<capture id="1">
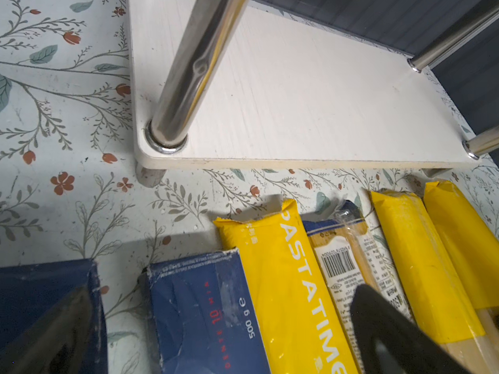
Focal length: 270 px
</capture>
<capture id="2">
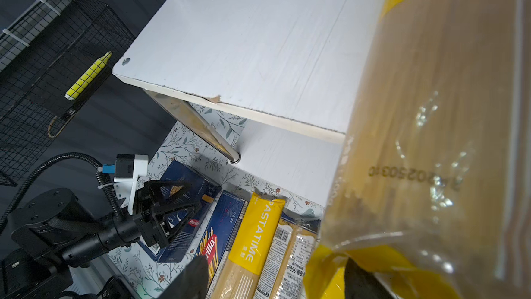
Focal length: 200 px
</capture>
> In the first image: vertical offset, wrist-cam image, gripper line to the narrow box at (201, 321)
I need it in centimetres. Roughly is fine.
down: 8 cm
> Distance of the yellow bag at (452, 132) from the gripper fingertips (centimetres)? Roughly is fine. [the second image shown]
9 cm
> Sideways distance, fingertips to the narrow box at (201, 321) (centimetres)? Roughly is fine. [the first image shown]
left: 1 cm
